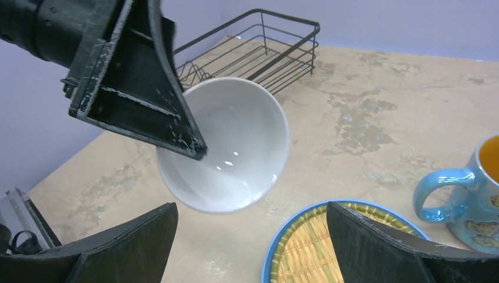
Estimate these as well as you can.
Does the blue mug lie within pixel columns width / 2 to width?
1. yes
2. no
1. yes
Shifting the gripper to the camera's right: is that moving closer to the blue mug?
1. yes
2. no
1. yes
